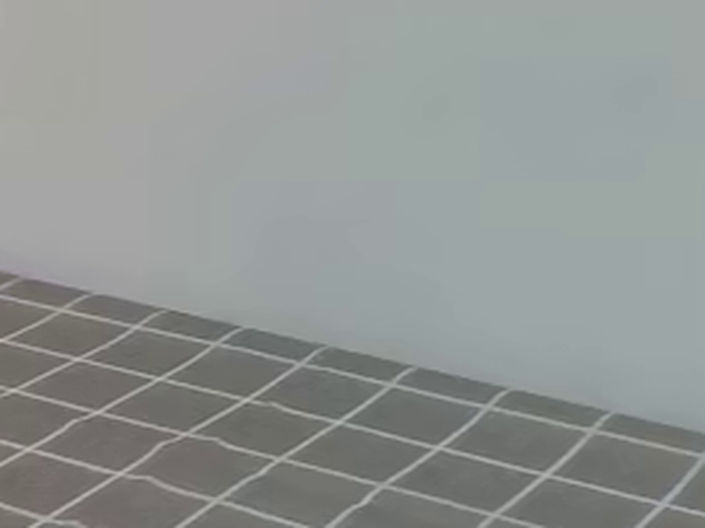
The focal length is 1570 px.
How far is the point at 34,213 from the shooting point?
2.569 ft

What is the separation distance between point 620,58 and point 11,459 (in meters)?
0.274

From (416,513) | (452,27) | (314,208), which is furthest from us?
(314,208)

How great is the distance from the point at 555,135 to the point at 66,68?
25.0 centimetres

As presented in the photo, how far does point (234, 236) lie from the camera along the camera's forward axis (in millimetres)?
716

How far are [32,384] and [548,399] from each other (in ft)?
0.713

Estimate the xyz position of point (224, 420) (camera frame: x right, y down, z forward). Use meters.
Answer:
(-0.051, 0.063, 0.632)

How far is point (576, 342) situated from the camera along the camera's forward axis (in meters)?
0.632

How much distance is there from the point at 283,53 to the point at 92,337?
0.532 feet

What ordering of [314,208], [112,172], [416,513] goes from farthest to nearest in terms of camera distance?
[112,172]
[314,208]
[416,513]

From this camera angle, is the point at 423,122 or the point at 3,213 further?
the point at 3,213

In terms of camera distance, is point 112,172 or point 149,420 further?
point 112,172

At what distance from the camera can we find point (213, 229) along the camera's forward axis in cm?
72.1

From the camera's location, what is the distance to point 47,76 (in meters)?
0.746

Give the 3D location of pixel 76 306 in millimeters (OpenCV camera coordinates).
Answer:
(-131, 21, 762)

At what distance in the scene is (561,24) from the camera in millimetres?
589

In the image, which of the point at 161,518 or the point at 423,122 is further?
the point at 423,122

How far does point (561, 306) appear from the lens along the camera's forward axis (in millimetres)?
631

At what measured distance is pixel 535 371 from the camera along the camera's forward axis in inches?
25.52

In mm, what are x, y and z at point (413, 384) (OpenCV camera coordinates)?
(26, 51, 661)

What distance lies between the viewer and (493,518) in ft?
1.799

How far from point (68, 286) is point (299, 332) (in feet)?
0.455

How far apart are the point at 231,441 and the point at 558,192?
0.160 metres
